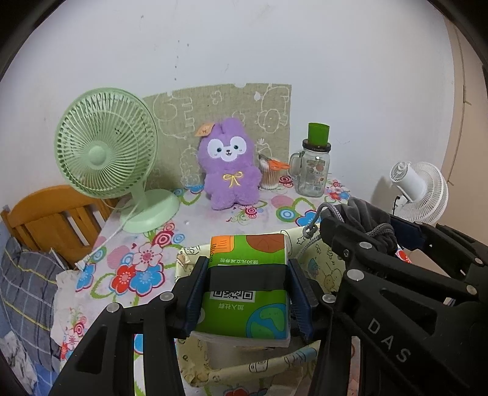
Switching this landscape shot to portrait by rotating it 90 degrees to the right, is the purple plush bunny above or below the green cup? above
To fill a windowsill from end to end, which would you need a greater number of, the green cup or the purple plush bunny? the green cup
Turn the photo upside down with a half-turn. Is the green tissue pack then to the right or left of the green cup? right
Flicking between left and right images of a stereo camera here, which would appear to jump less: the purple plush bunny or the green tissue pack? the purple plush bunny
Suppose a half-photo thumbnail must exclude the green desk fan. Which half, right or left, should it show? right
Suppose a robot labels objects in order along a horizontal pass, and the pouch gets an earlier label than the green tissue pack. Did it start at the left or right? right
